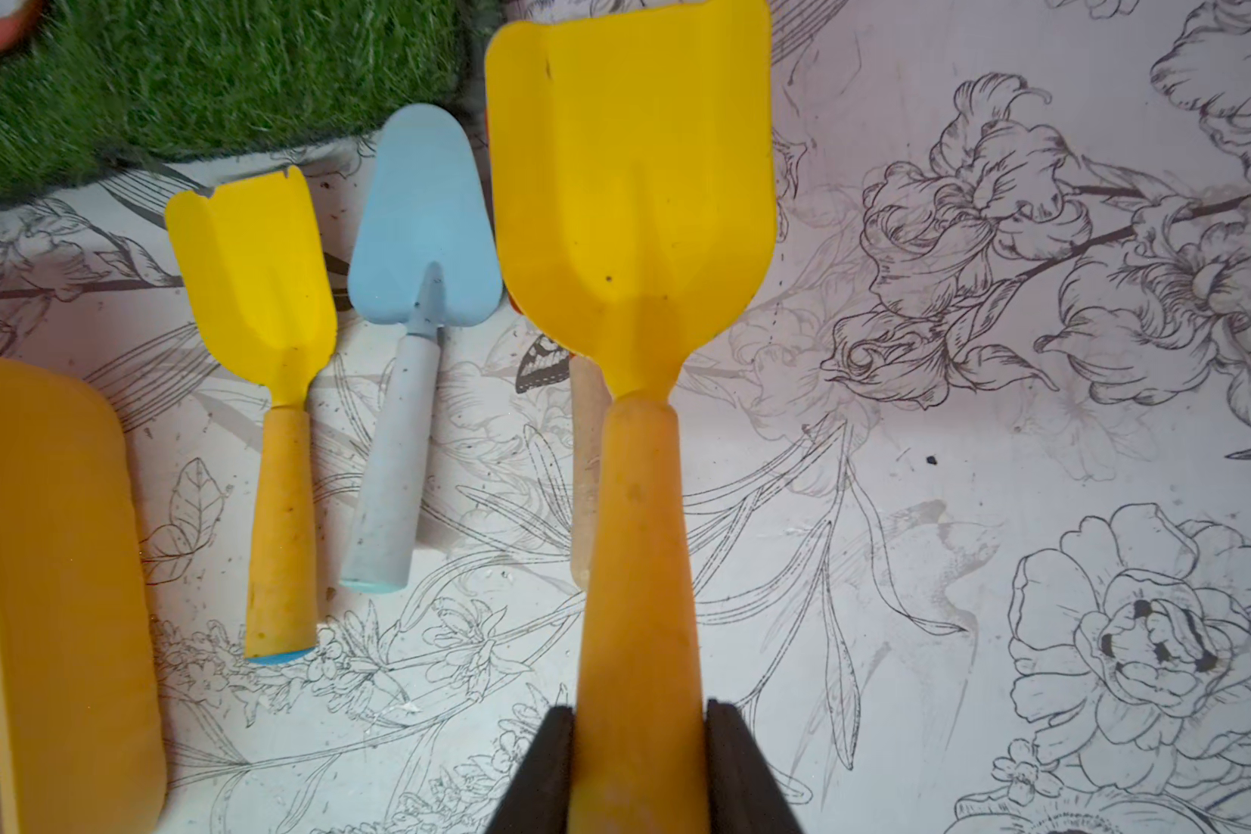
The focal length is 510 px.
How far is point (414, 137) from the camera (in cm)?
22.6
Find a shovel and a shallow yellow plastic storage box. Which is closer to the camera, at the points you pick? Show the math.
Shovel: at (242, 234), depth: about 23.7 cm
Shallow yellow plastic storage box: at (45, 468), depth: about 20.9 cm
Compare the depths: 20.9 < 23.7
Answer: shallow yellow plastic storage box
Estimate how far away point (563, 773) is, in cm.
7.2
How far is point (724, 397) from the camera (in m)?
0.23
